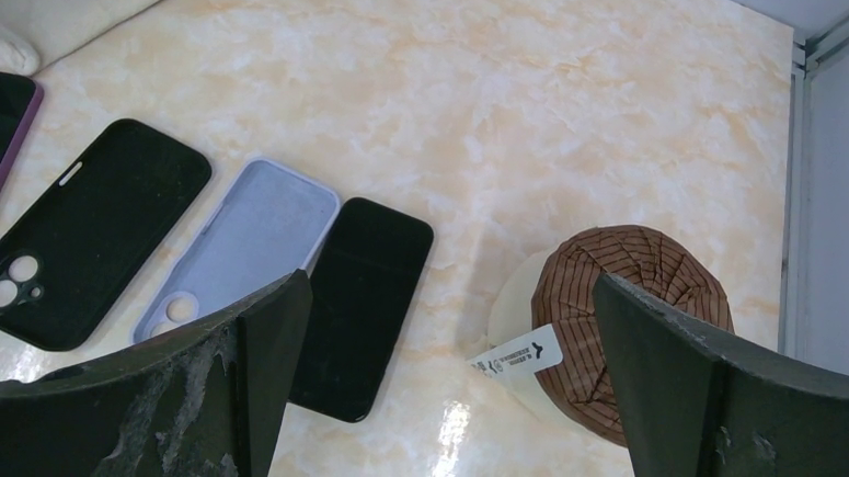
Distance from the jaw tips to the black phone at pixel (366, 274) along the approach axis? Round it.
11 cm
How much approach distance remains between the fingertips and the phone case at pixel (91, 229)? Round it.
11 cm
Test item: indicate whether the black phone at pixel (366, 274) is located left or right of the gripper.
left
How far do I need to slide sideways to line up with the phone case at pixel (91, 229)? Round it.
24 cm to the left
